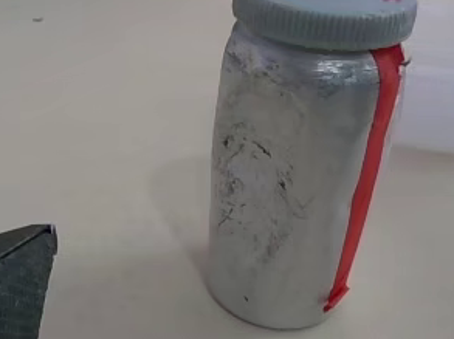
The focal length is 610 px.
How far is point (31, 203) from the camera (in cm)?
25.8
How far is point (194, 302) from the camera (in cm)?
21.5
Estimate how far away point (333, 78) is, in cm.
15.4
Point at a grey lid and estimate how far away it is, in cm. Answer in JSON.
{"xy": [313, 6], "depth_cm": 15.1}
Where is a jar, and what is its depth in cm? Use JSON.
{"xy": [309, 92], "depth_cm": 15.6}
